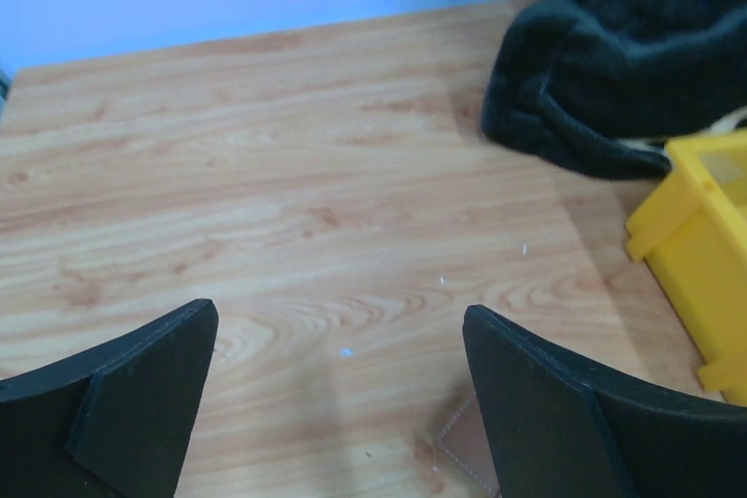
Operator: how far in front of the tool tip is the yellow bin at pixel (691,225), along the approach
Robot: 98 mm ahead.
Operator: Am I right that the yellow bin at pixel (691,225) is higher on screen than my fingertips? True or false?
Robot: True.
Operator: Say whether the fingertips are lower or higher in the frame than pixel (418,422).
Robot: The fingertips are higher in the frame.
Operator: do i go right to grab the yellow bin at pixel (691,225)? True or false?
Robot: true
